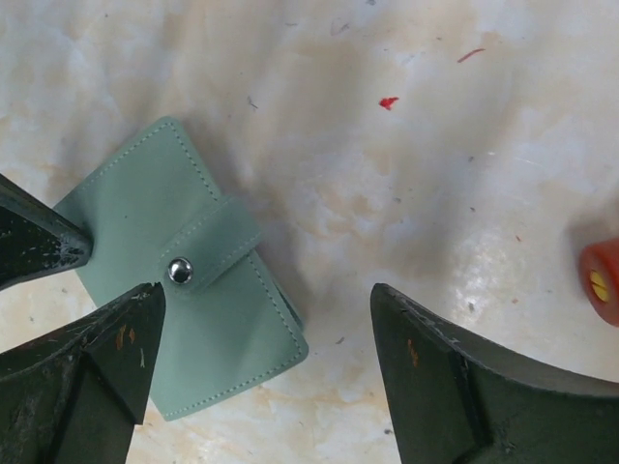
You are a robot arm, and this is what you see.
How far back from the lens is the surface at (438, 205)?
about 15.7 cm
the surface at (484, 101) or the surface at (46, 293) nearer to camera
the surface at (484, 101)
Please tell me the depth of the surface at (507, 78) as seen from the camera.
about 14.8 cm
The surface at (361, 185): less than 6.8 cm from camera? Answer yes or no.
no
Could you tell me how far apart the surface at (438, 205) and the surface at (546, 91) really are?
about 5.1 cm
Is the surface at (126, 51) less than 7 cm out from the lens? Answer yes or no.
no
In three-dimensional space, how far apart are the surface at (126, 51) and the surface at (46, 293)?
about 11.8 cm
How far away does the surface at (546, 91) sit from the point where this was shot?
about 14.7 cm
